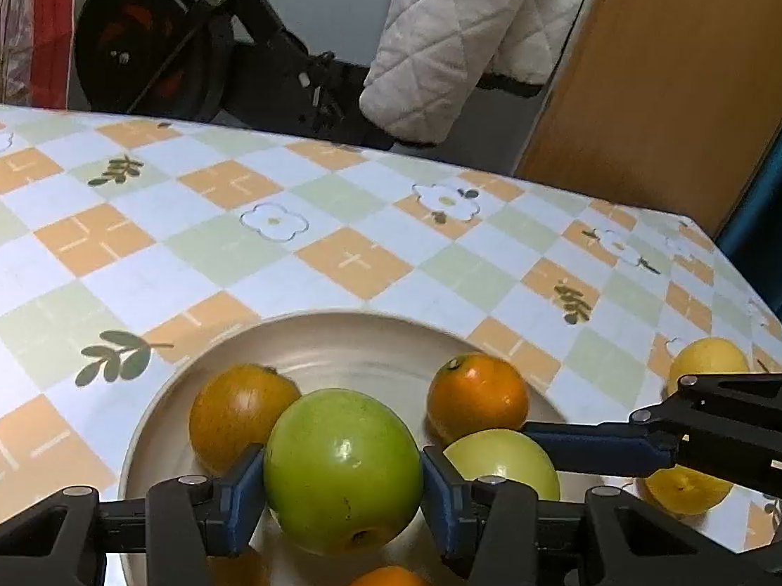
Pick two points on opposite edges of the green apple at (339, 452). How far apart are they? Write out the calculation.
Physical span: about 4.6 cm
Opposite edges: (329, 388), (355, 551)
Span in pixels = sqrt((355 - 329)^2 + (551 - 388)^2) = 165 px
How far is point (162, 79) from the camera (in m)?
1.073
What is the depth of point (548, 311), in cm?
33.8
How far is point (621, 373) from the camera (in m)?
0.310
